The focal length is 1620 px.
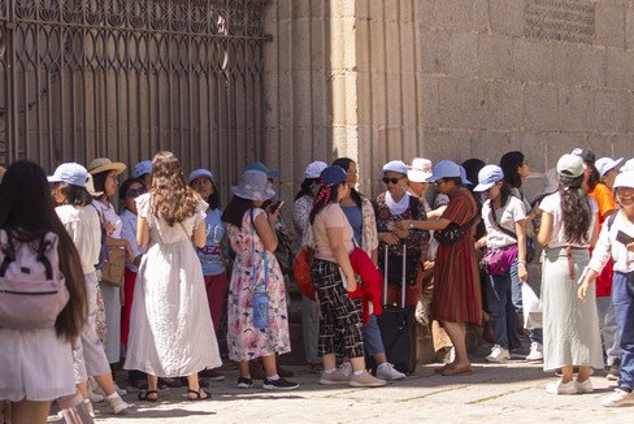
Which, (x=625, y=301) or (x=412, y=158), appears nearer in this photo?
(x=625, y=301)

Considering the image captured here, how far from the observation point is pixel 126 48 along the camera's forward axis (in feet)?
38.1

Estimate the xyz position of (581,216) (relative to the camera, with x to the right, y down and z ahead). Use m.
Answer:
(1.71, 0.03, 10.61)

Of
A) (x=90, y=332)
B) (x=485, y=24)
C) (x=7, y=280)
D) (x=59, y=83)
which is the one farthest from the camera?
(x=485, y=24)

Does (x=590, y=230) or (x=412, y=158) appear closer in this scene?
(x=590, y=230)

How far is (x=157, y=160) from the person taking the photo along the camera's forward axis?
10.3 m

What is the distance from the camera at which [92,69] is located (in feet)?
37.3

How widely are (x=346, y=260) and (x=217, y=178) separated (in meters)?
1.95

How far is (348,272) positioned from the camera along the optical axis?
36.2 ft

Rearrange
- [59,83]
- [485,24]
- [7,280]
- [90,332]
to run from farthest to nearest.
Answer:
[485,24], [59,83], [90,332], [7,280]

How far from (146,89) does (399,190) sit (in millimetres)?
2047

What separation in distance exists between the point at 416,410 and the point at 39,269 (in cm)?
428

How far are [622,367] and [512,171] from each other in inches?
130

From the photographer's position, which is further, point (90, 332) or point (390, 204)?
point (390, 204)

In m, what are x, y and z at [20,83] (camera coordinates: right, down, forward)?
(-2.28, -0.98, 12.27)

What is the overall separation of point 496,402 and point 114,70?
11.8 feet

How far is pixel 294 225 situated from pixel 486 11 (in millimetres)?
3522

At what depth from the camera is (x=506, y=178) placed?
13.4 metres

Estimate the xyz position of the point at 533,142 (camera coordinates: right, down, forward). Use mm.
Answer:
(2001, -646, 15132)

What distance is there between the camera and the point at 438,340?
12522mm

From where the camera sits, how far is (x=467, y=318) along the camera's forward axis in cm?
1200

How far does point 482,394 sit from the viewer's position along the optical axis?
10925mm

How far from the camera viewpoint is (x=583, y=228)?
10620mm
